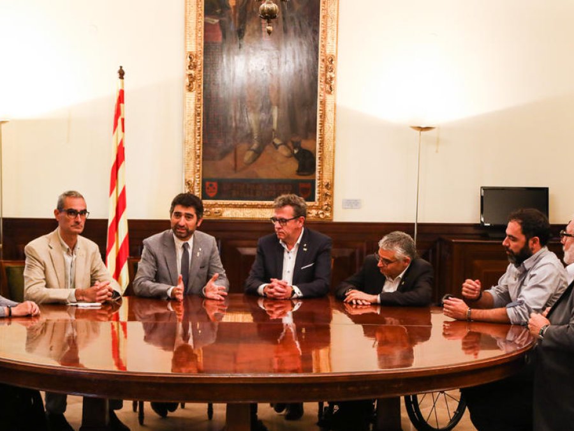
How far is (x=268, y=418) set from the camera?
170 inches

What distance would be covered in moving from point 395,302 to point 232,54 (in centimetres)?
318

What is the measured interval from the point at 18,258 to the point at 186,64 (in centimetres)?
231

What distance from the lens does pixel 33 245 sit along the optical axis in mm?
3837

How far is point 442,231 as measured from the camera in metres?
6.27

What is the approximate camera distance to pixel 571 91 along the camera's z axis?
20.7ft

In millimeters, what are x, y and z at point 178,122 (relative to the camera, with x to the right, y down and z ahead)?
(-984, -837, 6175)

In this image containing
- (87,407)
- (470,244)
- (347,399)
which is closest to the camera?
(347,399)

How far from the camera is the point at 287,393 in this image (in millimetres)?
2349

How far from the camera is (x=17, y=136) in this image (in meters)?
6.13

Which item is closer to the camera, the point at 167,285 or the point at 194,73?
the point at 167,285

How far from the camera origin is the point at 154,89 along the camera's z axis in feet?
20.1

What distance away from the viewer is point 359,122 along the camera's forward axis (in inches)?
246

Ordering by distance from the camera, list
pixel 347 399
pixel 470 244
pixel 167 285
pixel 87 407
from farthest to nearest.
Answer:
pixel 470 244 → pixel 167 285 → pixel 87 407 → pixel 347 399

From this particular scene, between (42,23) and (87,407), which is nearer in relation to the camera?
(87,407)

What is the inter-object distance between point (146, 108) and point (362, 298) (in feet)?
10.4

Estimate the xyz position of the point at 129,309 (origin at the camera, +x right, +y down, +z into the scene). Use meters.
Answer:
(-0.82, 0.49, 3.55)

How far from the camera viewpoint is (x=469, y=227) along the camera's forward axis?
6.28m

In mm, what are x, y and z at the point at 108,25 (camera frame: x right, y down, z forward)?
(-1594, -1700, 6085)

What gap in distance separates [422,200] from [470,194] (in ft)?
1.47

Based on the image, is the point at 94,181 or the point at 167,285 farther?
the point at 94,181

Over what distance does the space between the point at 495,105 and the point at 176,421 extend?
4.01m

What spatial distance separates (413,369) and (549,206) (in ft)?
14.4
